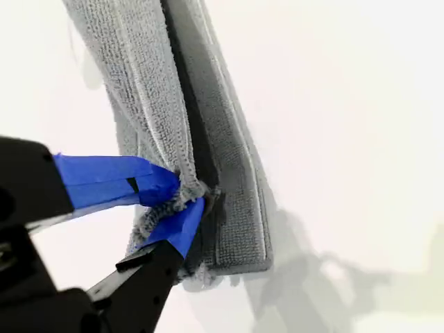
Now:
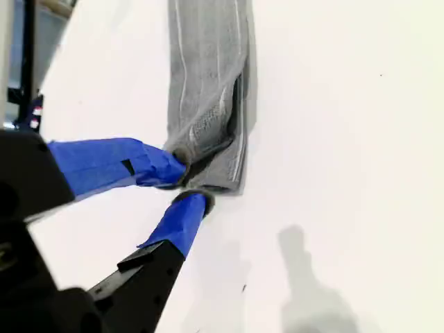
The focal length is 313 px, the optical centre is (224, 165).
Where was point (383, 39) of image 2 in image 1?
out of view
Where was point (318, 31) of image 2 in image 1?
out of view
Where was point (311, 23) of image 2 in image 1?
out of view
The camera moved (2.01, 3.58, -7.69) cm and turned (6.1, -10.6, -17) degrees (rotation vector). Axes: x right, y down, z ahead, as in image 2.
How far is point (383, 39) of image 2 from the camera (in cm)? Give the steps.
Match in image 1: out of view, so can't triangulate
Depth by eye ≈ 17.5 cm
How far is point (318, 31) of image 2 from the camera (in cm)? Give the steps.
Match in image 1: out of view, so can't triangulate
Depth by eye ≈ 20.2 cm
